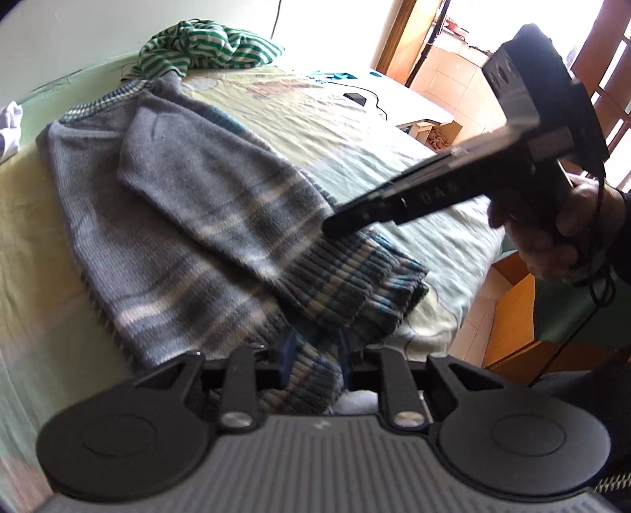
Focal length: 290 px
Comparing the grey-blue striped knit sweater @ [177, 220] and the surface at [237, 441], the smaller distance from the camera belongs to the surface at [237, 441].
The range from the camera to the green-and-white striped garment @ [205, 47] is 37.6 cm.
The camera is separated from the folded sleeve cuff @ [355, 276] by 19.8 cm.
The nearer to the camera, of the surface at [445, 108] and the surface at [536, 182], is the surface at [536, 182].
